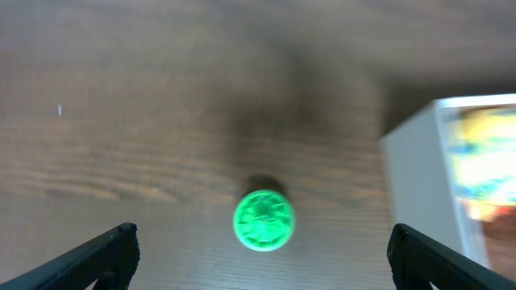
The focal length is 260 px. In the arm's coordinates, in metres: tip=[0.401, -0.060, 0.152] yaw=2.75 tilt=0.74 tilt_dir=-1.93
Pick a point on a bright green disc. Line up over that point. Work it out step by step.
Bright green disc: pixel (264, 218)
Spot straight below the gripper: (263, 228)
Offset right in the picture ≈ 0.001 m
Offset up in the picture ≈ 0.008 m
Picture right, in the arm's axes = (cos(yaw), sin(yaw)) = (cos(2.75), sin(2.75)) = (-0.924, 0.382)
Picture up, in the arm's axes = (-sin(yaw), cos(yaw)) = (-0.382, -0.924)
Move = offset right * picture right + offset up * picture up = 0.001 * (-0.924, 0.382) + 0.008 * (-0.382, -0.924) = (-0.004, -0.007) m
Target = tip + move = (0.401, -0.060) + (-0.004, -0.007) = (0.397, -0.067) m
Distance to move = sqrt((-0.004)^2 + (-0.007)^2) = 0.008 m
Lined up already (within 0.02 m)? 0.008 < 0.02, so yes
